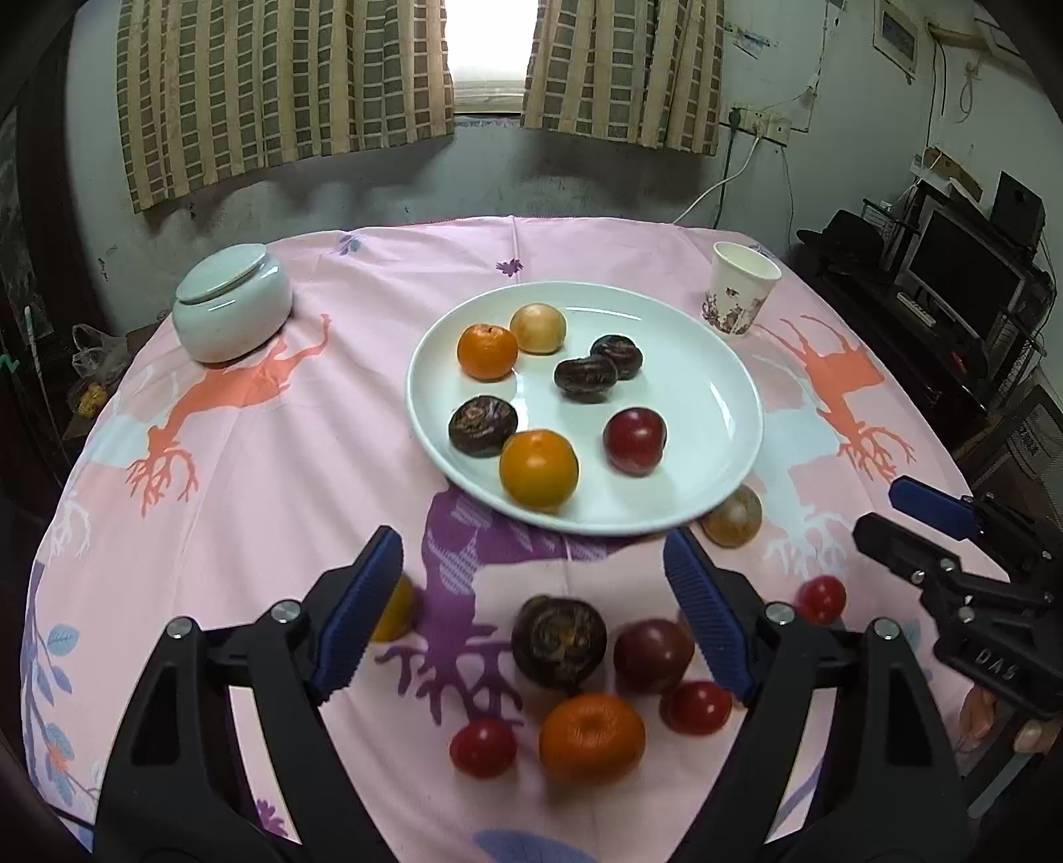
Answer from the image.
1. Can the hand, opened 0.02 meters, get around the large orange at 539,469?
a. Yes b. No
b
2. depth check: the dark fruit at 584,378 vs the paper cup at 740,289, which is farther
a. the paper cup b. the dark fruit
a
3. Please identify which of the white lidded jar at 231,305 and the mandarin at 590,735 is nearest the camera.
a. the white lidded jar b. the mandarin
b
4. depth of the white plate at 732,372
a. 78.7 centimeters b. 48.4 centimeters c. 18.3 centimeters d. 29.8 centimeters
d
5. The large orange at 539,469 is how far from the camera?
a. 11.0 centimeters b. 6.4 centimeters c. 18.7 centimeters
c
